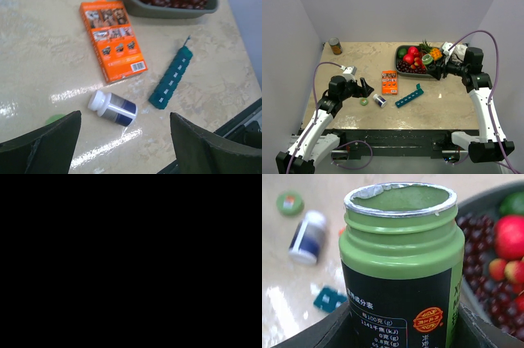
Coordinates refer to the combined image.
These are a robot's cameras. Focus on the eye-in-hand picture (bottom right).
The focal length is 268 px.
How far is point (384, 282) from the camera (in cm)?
9.1
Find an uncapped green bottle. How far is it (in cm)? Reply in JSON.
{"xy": [402, 296], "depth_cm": 9.4}
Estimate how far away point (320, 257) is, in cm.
49.6
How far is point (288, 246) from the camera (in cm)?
50.1
